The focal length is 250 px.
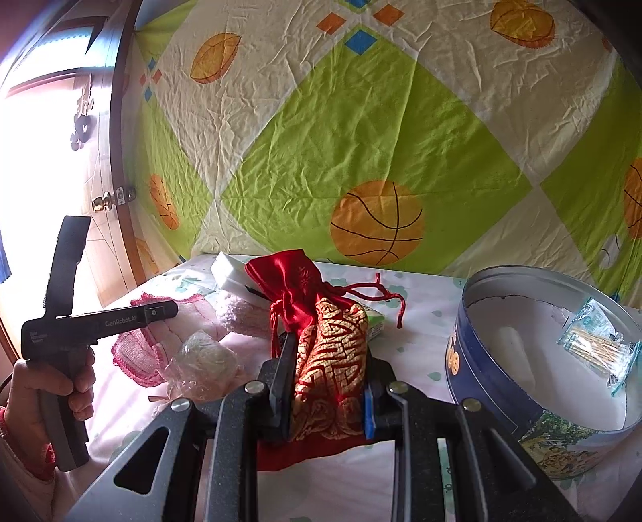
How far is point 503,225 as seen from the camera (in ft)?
0.981

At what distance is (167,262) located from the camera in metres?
0.674

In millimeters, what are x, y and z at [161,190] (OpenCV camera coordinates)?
(-439, -231, 530)

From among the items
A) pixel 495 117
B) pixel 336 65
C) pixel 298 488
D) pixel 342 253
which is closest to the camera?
pixel 298 488

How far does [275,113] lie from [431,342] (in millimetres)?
398

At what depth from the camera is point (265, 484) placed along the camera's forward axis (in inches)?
4.71

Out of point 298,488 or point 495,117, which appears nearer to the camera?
point 298,488

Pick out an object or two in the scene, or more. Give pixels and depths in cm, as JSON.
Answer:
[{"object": "round blue tin", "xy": [502, 386], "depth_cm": 11.4}]

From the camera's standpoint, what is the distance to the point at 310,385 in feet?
0.266

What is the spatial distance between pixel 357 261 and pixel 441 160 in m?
0.220

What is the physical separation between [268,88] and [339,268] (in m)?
0.341

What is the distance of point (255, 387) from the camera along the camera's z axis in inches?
3.00

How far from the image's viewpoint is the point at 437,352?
233 millimetres

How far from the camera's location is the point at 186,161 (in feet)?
1.449

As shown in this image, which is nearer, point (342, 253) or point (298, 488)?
point (298, 488)

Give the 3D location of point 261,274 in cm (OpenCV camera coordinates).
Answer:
(-3.4, -0.1, 13.1)

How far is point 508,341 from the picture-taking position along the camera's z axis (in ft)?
0.608

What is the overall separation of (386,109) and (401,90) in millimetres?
36
